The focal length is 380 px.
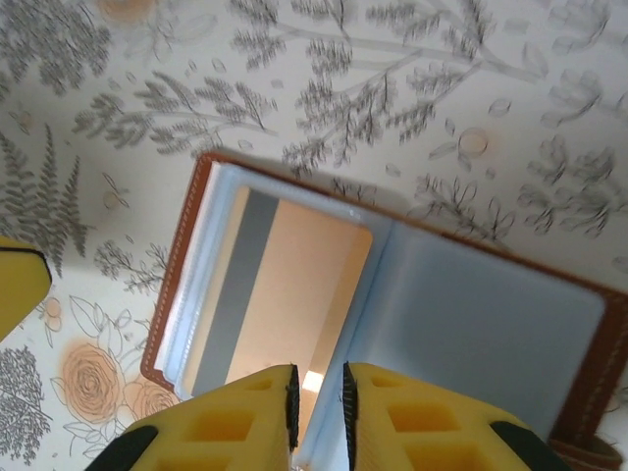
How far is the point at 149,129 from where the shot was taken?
17.3cm

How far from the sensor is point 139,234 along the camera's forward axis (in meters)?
0.176

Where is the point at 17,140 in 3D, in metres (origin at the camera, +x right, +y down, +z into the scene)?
(-0.160, -0.051, 0.203)

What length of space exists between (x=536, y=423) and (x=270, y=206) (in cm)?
10.5

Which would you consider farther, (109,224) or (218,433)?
(109,224)

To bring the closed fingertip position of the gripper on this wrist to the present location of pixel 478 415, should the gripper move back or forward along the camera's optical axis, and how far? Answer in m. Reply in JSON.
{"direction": "back", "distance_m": 0.029}

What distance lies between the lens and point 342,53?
0.143 metres

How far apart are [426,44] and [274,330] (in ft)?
0.376

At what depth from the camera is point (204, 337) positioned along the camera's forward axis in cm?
15.1

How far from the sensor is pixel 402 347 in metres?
0.118

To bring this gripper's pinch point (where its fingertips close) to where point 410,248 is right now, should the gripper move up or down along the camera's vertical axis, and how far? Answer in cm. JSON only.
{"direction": "up", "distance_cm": 3.1}

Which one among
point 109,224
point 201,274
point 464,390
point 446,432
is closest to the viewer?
point 446,432

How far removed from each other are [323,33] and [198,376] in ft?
0.466

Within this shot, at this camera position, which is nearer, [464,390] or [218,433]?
[218,433]

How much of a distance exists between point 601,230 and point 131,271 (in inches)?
7.28

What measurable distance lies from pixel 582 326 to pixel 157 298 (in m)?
0.155

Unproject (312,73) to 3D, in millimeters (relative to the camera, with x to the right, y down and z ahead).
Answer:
(-2, -62, 147)

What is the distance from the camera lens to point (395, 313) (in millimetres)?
120

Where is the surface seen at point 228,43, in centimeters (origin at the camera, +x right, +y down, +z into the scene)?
(-3.7, -8.0, 15.9)

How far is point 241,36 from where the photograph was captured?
157 millimetres

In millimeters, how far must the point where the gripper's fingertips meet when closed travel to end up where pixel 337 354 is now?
39

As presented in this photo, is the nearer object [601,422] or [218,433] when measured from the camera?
[218,433]

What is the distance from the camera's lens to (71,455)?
19.2cm

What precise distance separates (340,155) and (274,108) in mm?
34

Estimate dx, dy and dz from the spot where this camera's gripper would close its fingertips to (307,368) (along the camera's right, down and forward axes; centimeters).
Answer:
(-0.4, 1.1, 4.2)

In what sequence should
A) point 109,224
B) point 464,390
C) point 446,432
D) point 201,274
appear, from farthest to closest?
point 109,224 > point 201,274 > point 464,390 > point 446,432

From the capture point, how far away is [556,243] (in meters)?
0.120
